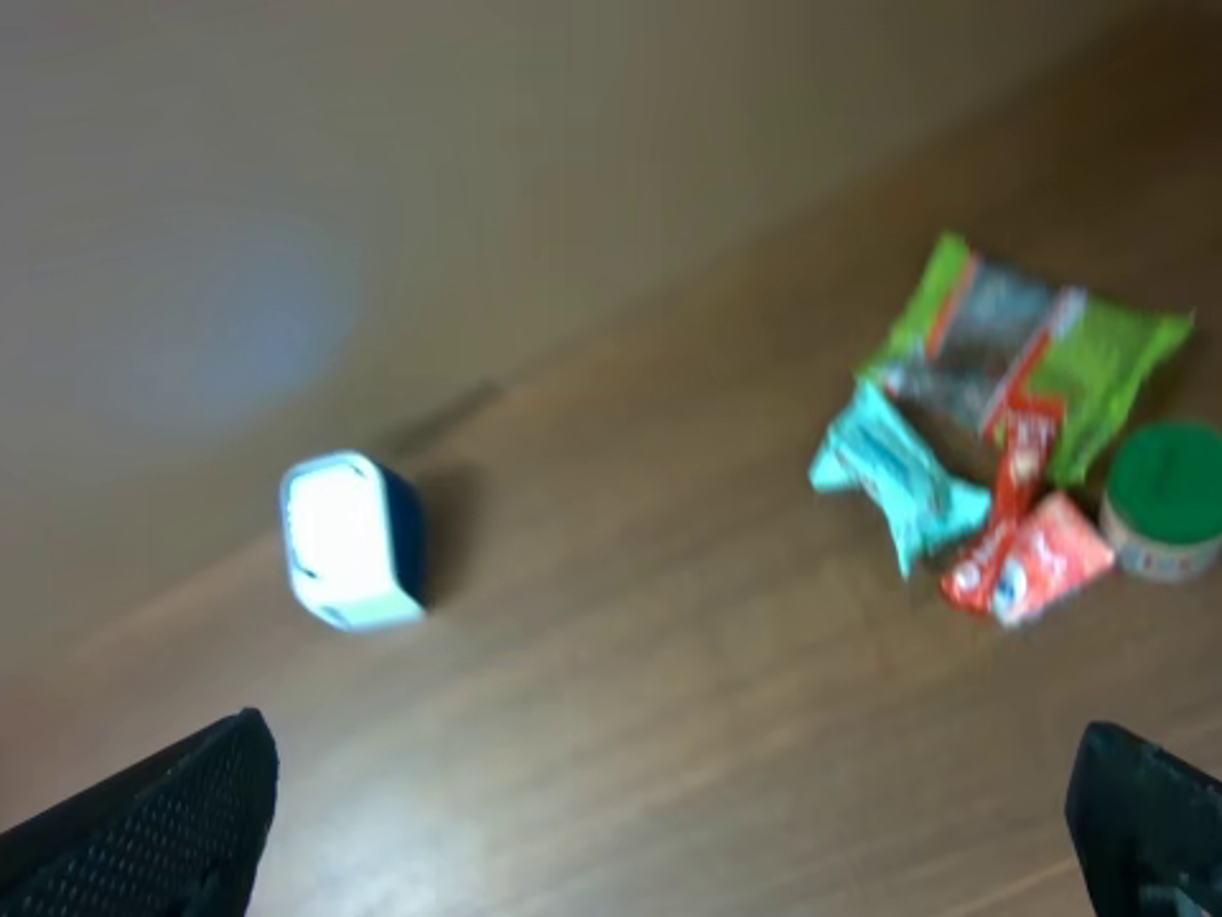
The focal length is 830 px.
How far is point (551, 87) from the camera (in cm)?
52.9
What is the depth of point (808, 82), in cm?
60.3
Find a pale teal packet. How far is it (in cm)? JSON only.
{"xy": [874, 457], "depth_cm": 54.9}
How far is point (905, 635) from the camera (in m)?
0.534
